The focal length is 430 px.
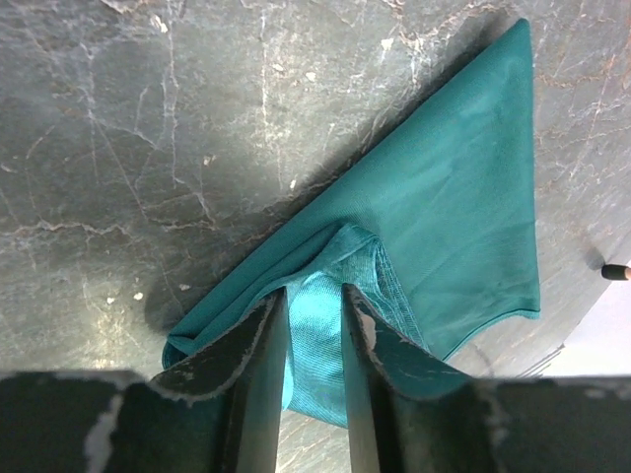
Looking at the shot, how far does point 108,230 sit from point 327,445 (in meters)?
0.25

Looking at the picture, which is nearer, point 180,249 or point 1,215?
point 1,215

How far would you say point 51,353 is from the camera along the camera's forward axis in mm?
115

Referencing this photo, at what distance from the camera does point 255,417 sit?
81mm

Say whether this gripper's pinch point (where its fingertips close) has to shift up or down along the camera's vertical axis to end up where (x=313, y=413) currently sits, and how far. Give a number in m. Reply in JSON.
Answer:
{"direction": "down", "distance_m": 0.066}

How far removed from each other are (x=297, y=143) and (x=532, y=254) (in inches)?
7.85

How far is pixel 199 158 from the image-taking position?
0.351 feet

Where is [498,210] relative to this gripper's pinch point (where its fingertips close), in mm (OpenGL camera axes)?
(93, 32, -64)

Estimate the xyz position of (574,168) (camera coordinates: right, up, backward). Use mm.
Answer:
(162, 42, -265)

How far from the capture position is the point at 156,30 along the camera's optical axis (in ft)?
0.28

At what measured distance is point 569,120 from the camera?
0.722 ft

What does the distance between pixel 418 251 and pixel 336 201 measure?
2.88 inches

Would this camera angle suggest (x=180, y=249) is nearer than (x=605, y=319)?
Yes

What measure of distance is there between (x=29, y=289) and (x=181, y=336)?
49mm

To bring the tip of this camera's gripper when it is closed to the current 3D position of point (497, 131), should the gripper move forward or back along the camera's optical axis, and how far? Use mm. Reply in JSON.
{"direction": "forward", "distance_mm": 24}

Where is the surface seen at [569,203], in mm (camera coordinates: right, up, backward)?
(179, 23, -297)

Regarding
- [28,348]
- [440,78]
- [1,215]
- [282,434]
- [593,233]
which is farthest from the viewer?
[593,233]

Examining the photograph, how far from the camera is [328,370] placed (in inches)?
7.46

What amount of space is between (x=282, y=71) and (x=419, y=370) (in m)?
0.08

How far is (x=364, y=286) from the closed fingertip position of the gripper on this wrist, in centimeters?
2.8

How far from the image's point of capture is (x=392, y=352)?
0.281 feet

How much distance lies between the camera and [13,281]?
0.10 metres

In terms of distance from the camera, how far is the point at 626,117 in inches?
10.50

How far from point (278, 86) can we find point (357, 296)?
63 mm

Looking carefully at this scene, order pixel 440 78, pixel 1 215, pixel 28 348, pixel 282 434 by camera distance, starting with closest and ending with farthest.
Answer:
pixel 1 215, pixel 28 348, pixel 440 78, pixel 282 434

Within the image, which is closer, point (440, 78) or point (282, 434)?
point (440, 78)

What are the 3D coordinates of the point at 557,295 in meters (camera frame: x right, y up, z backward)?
(0.260, -0.063, -0.453)
